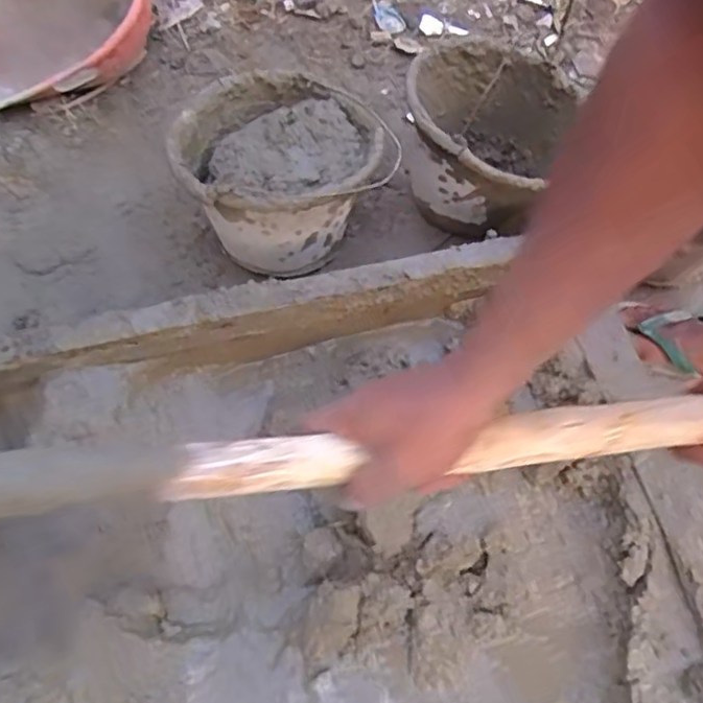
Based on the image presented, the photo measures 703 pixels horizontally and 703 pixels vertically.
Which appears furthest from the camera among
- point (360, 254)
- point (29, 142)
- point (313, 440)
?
point (29, 142)

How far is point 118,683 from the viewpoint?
714mm

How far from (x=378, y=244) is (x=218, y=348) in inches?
13.30

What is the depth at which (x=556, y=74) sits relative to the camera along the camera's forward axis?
38.53 inches

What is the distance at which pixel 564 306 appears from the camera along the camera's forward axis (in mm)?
380

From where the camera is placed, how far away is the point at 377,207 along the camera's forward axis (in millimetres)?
1107

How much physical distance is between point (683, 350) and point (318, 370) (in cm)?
50.9

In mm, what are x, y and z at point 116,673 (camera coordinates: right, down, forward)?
(-260, 356, 717)

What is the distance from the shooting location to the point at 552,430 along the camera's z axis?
17.48 inches

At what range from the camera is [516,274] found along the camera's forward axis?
0.38m

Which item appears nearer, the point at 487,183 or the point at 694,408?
the point at 694,408

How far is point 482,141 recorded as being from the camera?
1.14m

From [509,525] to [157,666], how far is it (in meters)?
0.44

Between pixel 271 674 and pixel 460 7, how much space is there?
1.29 meters

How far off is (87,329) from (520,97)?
761mm

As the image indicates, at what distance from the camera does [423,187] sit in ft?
3.40

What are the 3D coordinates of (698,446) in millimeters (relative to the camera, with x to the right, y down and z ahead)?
(250, 68, 466)

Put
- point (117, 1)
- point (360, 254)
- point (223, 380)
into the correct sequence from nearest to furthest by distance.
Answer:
point (223, 380) < point (360, 254) < point (117, 1)

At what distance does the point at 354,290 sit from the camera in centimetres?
86.5

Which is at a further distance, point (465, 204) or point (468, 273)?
point (465, 204)

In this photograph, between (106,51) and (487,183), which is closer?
(487,183)

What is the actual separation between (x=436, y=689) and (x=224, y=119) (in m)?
0.84

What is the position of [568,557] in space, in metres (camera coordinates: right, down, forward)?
(0.258, 0.244, 0.770)
